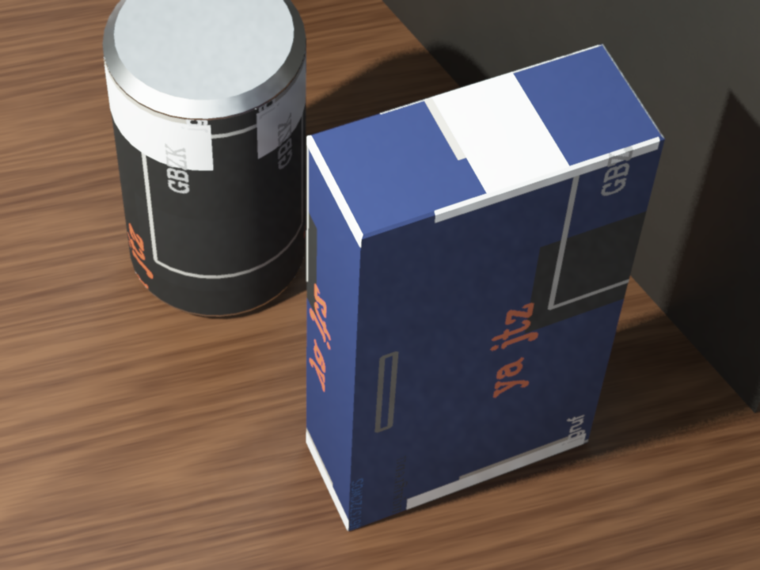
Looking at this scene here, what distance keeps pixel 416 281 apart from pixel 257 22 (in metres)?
0.127

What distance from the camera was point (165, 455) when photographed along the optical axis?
0.656 metres

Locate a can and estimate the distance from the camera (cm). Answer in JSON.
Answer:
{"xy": [210, 147], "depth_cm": 60.2}

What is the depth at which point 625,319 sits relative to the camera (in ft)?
2.279

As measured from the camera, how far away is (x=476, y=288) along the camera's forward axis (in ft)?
1.787

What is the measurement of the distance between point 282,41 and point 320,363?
10.5 centimetres

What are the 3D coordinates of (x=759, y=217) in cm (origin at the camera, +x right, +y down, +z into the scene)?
(12.4, -2.2, 61.0)

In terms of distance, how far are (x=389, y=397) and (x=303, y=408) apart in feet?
0.320

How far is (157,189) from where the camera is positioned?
2.059ft

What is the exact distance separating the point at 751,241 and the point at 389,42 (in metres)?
0.207

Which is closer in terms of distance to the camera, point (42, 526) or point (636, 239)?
point (636, 239)

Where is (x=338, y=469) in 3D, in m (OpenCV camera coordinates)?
(-0.014, 0.061, 0.622)

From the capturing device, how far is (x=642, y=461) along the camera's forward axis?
66.1 centimetres

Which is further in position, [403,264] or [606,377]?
[606,377]

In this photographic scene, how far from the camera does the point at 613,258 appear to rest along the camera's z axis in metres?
0.564

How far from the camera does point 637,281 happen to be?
27.68 inches

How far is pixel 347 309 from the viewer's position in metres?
0.539

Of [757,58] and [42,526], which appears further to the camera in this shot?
[42,526]
